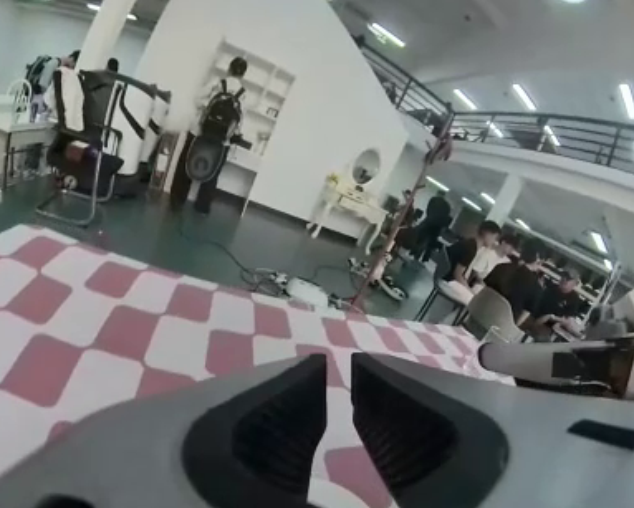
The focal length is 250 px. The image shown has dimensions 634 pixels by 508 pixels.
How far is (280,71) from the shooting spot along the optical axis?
2755mm

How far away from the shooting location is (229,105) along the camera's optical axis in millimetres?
2067

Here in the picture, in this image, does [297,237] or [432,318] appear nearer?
[432,318]

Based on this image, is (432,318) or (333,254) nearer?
(432,318)

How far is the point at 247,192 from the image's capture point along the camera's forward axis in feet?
11.347

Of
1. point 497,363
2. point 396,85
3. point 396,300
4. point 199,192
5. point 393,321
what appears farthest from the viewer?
point 396,85

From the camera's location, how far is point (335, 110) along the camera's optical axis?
126.51 inches

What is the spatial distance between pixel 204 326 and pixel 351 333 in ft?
0.926

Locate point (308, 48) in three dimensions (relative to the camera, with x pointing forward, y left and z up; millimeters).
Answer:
(2714, 153, 2717)

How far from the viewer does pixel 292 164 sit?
3.415 meters

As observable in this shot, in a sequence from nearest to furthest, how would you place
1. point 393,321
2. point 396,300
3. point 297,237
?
point 393,321 < point 396,300 < point 297,237

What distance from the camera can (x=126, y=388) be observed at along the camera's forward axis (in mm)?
217

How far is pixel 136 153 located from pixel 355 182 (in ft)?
9.644

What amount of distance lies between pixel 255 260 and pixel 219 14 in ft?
10.164

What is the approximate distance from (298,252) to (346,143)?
188.6cm

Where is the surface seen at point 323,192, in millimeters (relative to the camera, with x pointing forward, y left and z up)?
(3720, -95, 931)

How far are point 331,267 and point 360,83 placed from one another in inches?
105.29

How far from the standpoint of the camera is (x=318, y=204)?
385.1 cm

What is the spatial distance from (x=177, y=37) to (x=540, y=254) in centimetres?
431.9

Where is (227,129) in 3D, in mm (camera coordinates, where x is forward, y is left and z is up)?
(2156, 865, 1164)

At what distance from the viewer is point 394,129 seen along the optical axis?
363.4cm

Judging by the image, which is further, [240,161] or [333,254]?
[333,254]

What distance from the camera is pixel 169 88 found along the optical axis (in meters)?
2.503
